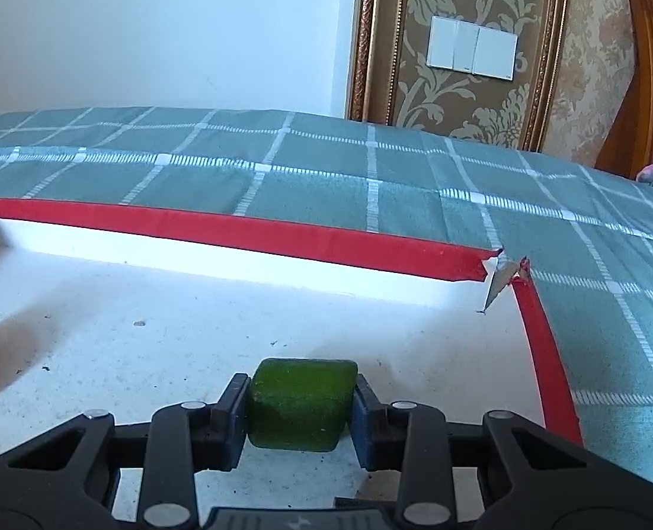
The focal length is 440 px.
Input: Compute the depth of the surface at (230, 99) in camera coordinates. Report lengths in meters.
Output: ~0.73 m
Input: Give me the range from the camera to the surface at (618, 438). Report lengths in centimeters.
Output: ~16 cm
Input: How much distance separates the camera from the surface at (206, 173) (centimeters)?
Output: ~34 cm
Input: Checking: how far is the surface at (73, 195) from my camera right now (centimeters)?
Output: ~30 cm
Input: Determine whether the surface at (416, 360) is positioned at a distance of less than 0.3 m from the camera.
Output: yes
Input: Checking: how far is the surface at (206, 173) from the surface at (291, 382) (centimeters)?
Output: ~26 cm
